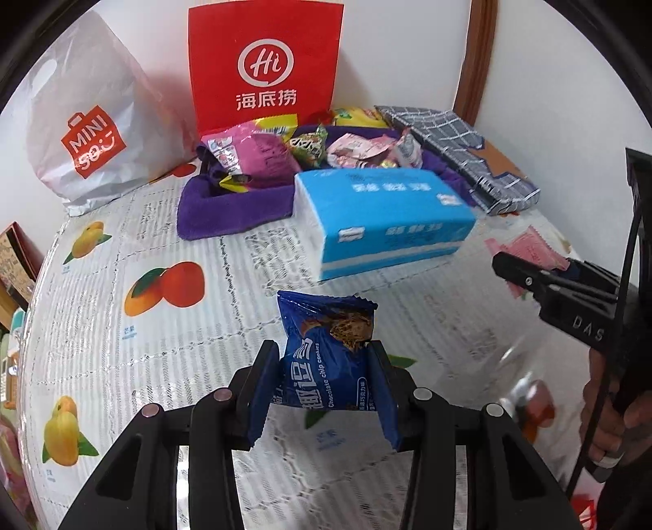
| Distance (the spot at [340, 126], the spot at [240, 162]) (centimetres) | 24.3 |
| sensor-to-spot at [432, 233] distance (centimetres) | 19.6 |
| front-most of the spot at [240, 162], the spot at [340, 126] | spot at [240, 162] |
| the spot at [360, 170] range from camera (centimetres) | 21.3 |
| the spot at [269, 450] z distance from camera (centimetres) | 12.2 |
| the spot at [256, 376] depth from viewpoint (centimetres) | 8.4 |
